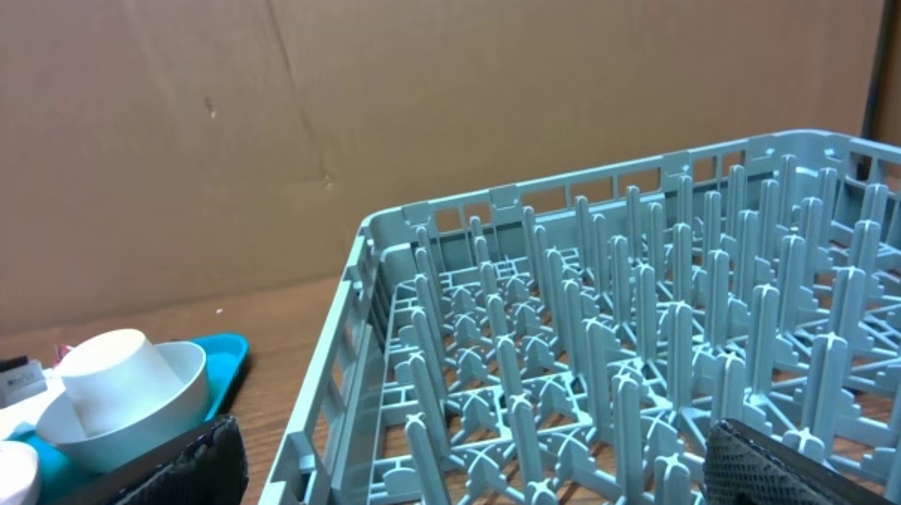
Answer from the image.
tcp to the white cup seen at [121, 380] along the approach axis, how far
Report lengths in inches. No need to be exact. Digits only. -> 9
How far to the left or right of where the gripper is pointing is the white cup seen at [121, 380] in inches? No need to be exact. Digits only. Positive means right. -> -10
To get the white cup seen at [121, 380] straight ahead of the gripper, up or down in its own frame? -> down
